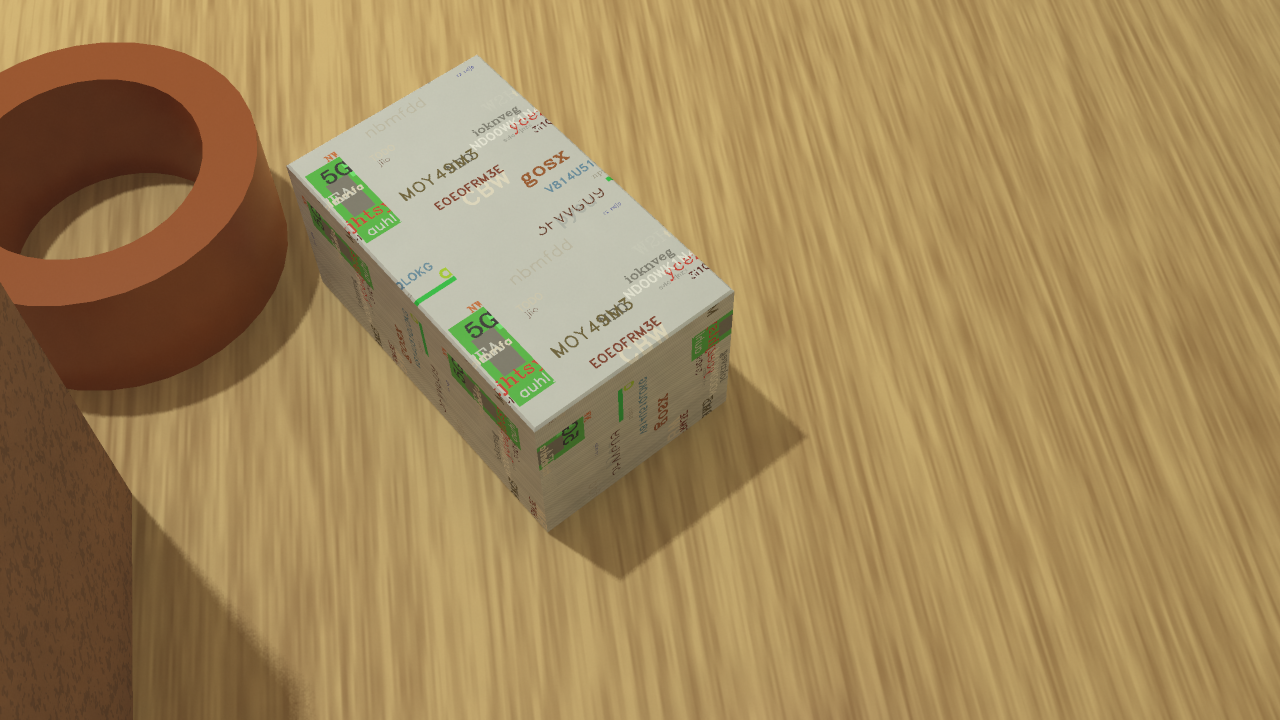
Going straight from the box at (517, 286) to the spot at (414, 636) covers 10.8 centimeters.
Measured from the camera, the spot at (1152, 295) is 50.2 centimeters away.
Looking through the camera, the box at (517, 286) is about 43.0 centimeters away.
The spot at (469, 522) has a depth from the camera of 45.7 centimeters.
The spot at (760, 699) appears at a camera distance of 42.5 centimeters.
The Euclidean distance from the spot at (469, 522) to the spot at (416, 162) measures 11.3 centimeters.
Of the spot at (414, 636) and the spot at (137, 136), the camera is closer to the spot at (414, 636).
